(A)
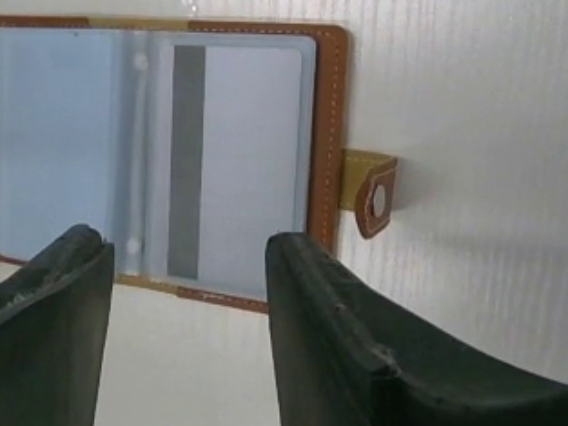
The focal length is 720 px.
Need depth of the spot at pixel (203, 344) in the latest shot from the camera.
27.9cm
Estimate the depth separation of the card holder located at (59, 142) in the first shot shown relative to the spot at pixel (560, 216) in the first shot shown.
4.1cm
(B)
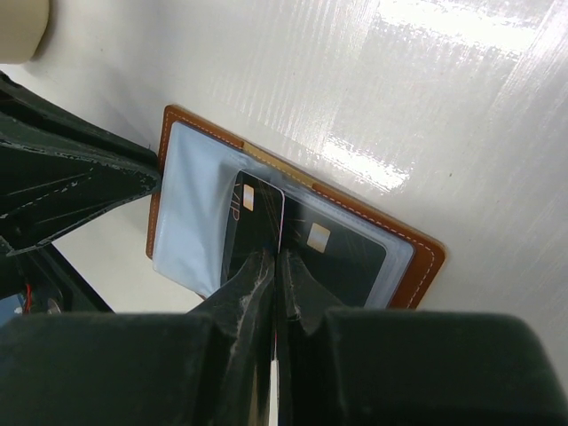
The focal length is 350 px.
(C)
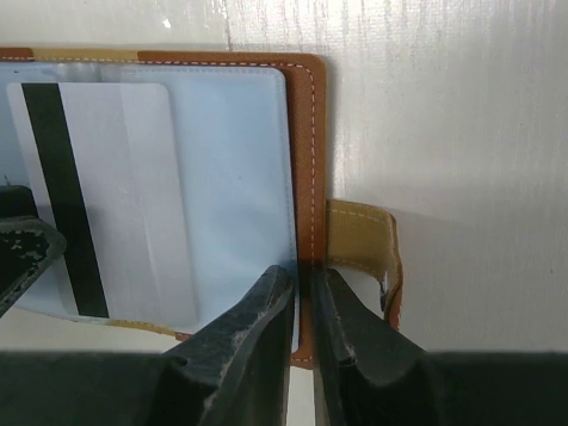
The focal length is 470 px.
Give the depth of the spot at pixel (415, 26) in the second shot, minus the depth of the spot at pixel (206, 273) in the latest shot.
-4.5cm
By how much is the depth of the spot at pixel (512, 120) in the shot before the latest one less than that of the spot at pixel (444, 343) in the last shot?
3.6cm
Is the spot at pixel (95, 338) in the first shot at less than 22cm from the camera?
Yep
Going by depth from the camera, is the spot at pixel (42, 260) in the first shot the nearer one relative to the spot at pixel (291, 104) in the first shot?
Yep
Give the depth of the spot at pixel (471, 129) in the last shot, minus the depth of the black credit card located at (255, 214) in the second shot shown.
-4.0cm
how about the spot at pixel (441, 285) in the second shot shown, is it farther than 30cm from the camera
Nope
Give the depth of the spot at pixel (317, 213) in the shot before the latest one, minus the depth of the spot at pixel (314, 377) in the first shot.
5.0cm
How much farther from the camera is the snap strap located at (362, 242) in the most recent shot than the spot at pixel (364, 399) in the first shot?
7.1cm
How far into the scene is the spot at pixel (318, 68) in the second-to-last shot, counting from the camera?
13.7cm
